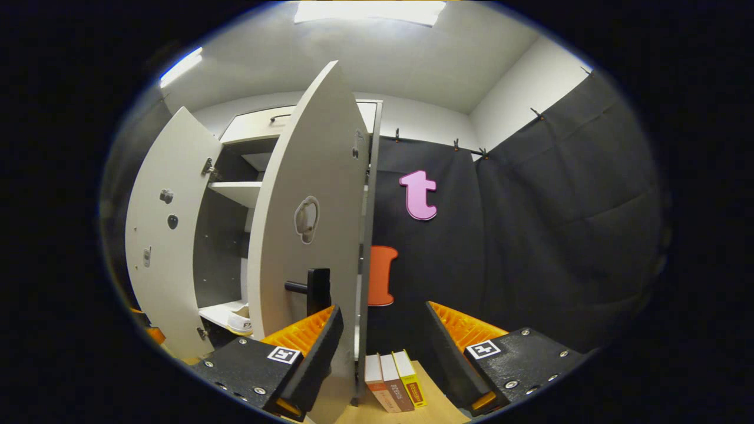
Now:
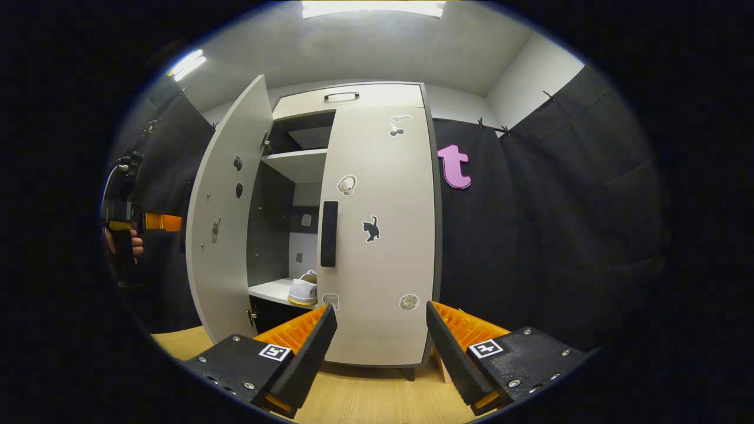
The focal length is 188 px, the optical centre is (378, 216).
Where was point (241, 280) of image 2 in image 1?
[190, 301]
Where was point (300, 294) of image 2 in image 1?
[235, 325]
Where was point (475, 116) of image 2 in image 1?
[452, 137]
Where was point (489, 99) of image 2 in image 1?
[472, 117]
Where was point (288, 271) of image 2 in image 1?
[240, 295]
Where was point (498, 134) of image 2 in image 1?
[474, 158]
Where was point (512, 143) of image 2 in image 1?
[489, 169]
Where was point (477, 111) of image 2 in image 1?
[456, 131]
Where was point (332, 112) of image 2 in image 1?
[276, 137]
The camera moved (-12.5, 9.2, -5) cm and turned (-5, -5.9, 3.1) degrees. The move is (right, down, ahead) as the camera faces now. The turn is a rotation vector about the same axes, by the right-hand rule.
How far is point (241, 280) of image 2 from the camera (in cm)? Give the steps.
Match in image 1: (190, 301)
Lens distortion: too large to triangulate
Estimated depth ≈ 38.6 cm
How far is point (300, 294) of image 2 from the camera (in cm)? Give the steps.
Match in image 1: (235, 325)
Lens distortion: too large to triangulate
Estimated depth ≈ 40.9 cm
